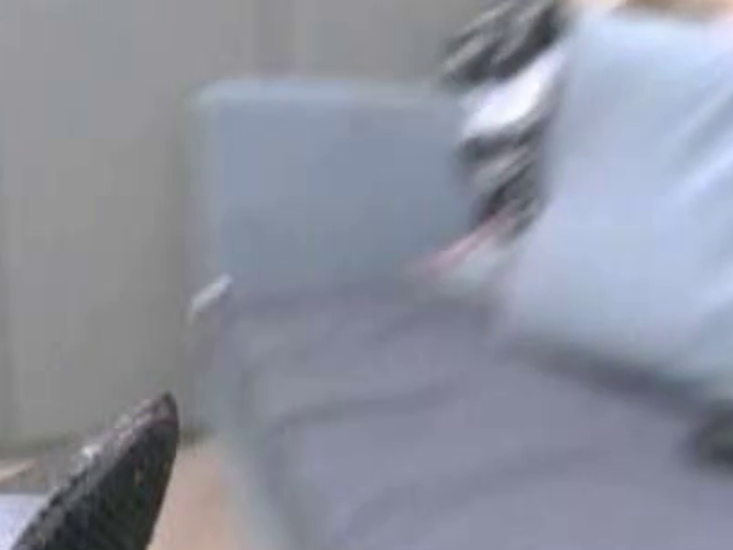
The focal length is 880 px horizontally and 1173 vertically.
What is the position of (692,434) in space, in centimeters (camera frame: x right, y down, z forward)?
(34.5, 12.6, 89.8)

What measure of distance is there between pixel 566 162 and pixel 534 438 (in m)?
0.441

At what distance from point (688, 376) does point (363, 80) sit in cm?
108.2

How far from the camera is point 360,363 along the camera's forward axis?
1.150 metres

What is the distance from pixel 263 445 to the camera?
0.998 m

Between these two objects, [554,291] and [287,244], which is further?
[287,244]

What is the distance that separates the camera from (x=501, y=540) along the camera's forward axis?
0.690 metres

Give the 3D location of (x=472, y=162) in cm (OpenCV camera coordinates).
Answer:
(21.8, -16.9, 180.6)

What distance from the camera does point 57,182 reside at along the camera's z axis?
1.836 m

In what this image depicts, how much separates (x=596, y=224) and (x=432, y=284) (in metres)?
0.527

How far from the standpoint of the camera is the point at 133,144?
6.096 ft

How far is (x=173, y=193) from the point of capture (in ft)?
6.204

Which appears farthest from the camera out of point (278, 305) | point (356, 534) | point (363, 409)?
point (278, 305)

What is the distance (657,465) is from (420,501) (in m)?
0.267

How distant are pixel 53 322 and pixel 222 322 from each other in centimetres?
65.9

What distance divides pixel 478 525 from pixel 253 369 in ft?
1.522

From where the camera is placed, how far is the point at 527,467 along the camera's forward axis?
0.844 m

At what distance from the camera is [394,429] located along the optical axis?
0.934m

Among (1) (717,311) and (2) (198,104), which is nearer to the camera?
(1) (717,311)

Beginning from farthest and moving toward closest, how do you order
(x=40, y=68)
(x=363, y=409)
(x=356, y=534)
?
(x=40, y=68)
(x=363, y=409)
(x=356, y=534)

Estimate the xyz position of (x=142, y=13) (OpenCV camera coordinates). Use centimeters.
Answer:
(-42.6, -37.4, 182.7)

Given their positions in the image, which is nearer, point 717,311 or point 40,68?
point 717,311

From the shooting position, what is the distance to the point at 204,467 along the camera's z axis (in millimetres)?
1790
